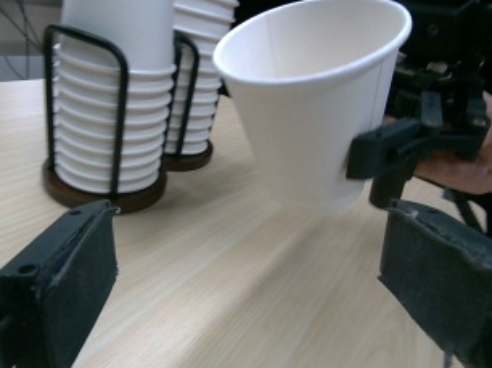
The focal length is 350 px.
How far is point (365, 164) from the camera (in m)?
0.164
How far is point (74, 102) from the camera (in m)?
0.244
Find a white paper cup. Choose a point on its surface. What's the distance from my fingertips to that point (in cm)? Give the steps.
Where the fingertips would meet: at (251, 216), depth ≈ 11.4 cm
White paper cup: at (306, 58), depth ≈ 19.6 cm
Ahead = object depth - fingertip depth = 19.6 - 11.4 = 8.2 cm
Right of the fingertips ≈ 3.8 cm
Down from the fingertips ≈ -8.3 cm
Straight-line distance = √(ahead² + right² + down²) = √(8.2² + 3.8² + (-8.3)²) = 12.3 cm
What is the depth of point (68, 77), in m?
0.237
